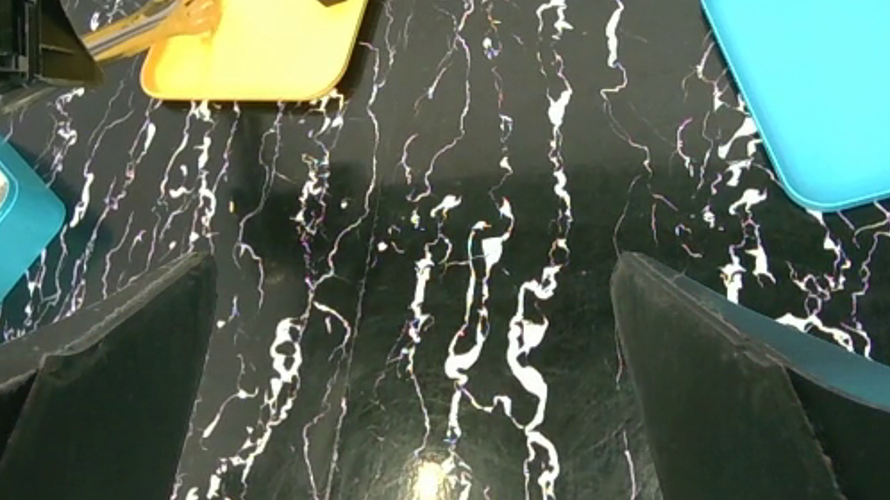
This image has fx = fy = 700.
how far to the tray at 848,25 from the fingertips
~404 millimetres

